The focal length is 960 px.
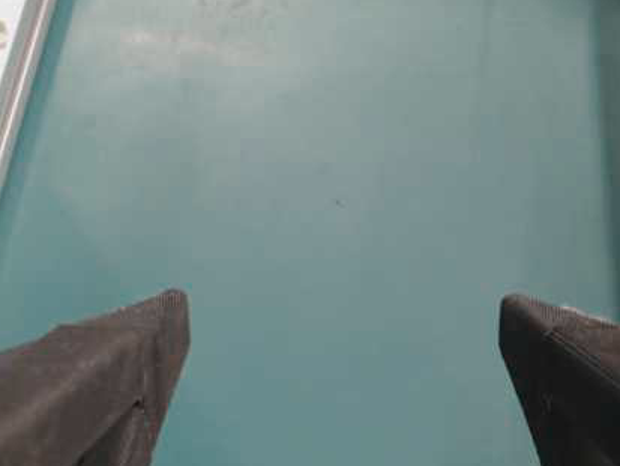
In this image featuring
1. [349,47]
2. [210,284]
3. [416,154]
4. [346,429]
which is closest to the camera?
[346,429]

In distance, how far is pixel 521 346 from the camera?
0.488ft

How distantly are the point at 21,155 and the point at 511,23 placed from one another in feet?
0.667

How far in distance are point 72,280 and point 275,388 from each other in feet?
0.262

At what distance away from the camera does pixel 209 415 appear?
0.305 m

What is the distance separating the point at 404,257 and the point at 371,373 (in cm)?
4.6

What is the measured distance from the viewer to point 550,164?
36.2cm

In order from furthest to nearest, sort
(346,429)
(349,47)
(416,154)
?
(349,47)
(416,154)
(346,429)

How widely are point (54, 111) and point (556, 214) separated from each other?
7.53 inches

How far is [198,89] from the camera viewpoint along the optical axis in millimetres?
374

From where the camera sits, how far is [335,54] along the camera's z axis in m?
0.386

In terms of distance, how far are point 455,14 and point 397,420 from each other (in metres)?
0.181

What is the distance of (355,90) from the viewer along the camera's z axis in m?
0.377

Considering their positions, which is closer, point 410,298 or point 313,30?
point 410,298

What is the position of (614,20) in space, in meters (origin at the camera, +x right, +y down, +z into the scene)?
(0.128, -0.089, 0.403)

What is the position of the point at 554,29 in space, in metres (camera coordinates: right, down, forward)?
(0.101, -0.084, 0.399)

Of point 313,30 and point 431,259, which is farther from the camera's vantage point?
point 313,30

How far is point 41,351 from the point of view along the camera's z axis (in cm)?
12.8

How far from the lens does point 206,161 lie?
14.02 inches

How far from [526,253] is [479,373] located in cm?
5.1

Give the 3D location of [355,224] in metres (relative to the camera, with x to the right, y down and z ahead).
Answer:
(0.016, -0.003, 0.345)

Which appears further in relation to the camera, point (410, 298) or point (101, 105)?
point (101, 105)

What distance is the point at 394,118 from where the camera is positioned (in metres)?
0.371
